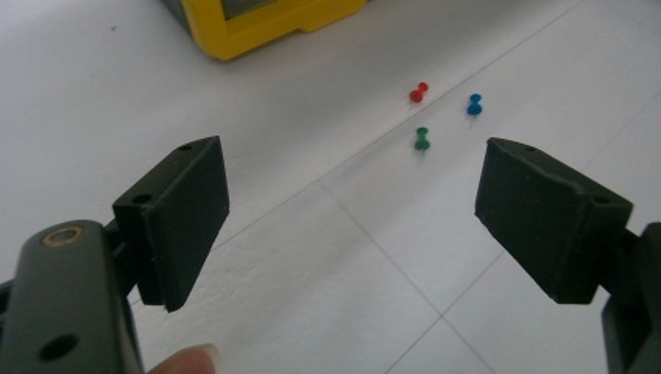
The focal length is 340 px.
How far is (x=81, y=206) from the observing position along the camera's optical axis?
0.17 m

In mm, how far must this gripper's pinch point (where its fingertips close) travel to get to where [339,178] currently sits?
82

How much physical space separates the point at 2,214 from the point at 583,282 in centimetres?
23.9

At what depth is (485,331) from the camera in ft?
0.51

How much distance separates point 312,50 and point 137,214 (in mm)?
201

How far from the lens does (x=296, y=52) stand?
0.782 feet

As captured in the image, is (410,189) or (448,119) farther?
(448,119)

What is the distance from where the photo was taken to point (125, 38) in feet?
0.77

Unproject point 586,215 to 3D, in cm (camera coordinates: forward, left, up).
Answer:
(7.0, -5.4, -0.6)

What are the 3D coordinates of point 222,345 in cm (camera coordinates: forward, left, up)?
(14.6, 4.7, -6.8)

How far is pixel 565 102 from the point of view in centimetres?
23.2

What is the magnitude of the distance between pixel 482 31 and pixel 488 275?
19.3 cm

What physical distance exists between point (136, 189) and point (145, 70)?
0.602 ft

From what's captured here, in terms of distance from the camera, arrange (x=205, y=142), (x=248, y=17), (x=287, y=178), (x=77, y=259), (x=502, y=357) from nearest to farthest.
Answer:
(x=77, y=259)
(x=205, y=142)
(x=502, y=357)
(x=287, y=178)
(x=248, y=17)

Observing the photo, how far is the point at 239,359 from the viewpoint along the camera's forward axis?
14.4 centimetres

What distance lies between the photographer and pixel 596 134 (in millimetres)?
219

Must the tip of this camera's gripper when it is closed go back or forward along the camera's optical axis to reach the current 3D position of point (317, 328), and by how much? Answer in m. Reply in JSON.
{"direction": "forward", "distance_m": 0.044}

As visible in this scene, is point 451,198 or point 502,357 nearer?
point 502,357

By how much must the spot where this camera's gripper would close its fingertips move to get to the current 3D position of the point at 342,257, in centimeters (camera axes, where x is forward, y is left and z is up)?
(6.1, -0.1, -4.0)

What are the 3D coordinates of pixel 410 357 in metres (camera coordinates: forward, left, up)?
(0.148, -0.035, -0.075)

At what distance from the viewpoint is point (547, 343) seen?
155 mm

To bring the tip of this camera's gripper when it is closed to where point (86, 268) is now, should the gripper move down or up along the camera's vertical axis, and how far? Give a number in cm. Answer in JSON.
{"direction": "down", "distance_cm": 1.9}

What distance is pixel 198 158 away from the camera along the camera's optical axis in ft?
0.29

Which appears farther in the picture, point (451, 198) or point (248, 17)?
point (248, 17)

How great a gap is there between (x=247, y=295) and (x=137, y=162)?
9.8 centimetres

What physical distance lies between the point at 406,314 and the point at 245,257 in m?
0.08

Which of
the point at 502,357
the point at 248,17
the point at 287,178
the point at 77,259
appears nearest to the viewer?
the point at 77,259
